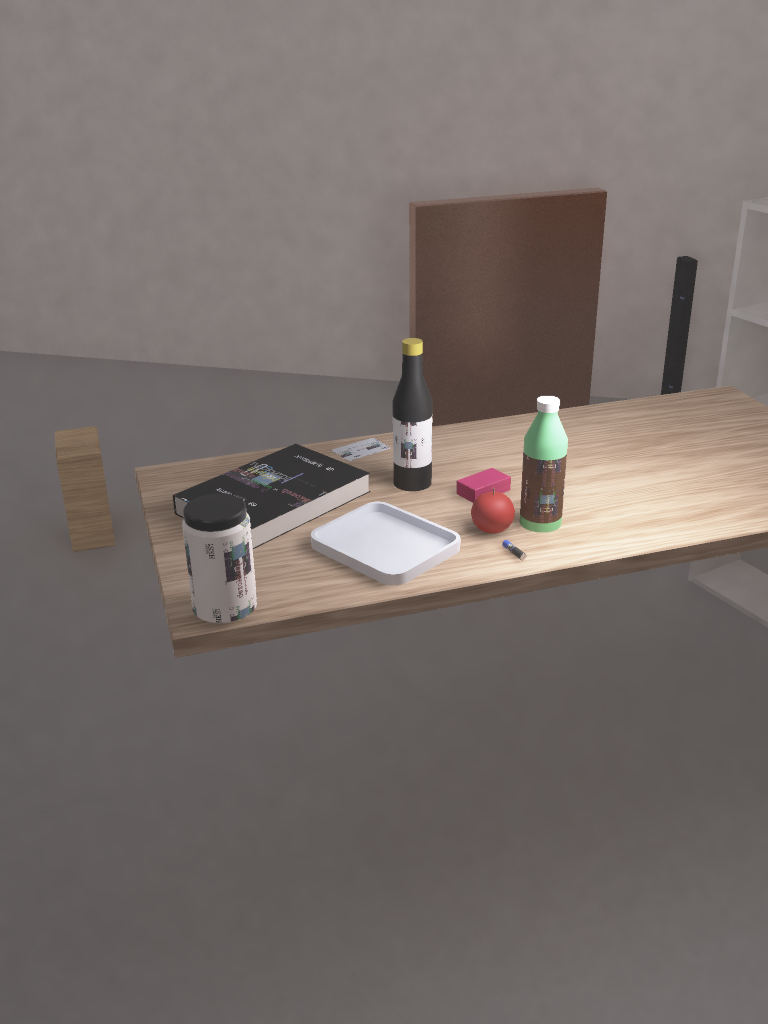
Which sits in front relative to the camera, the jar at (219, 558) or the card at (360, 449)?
jar
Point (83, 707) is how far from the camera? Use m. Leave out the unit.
2.32
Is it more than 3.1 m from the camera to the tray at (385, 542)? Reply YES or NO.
NO.
